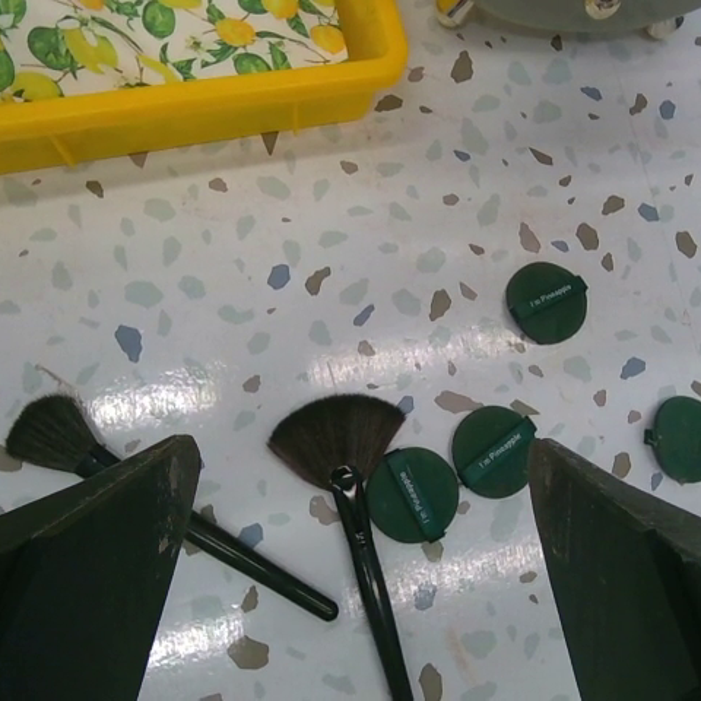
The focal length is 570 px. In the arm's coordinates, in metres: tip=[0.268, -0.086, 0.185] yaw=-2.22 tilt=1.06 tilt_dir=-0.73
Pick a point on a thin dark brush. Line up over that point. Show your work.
Thin dark brush: at (51, 437)
Going straight down, the gripper lands at: (331, 462)
Offset right in the image ≈ -0.140 m
Offset up in the image ≈ 0.011 m
Image right, in the arm's axes = (cos(yaw), sin(yaw)) = (cos(-2.22), sin(-2.22)) = (-0.605, -0.797)
Image up, in the arm's axes = (-sin(yaw), cos(yaw)) = (0.797, -0.605)
Move = offset right * image right + offset up * image up = -0.140 * (-0.605, -0.797) + 0.011 * (0.797, -0.605) = (0.093, 0.105) m
New position = tip + move = (0.268, -0.086) + (0.093, 0.105) = (0.361, 0.019) m
Distance to move = sqrt(0.093^2 + 0.105^2) = 0.140 m
Lined up before moving (within 0.02 m)? 0.140 >= 0.02, so no
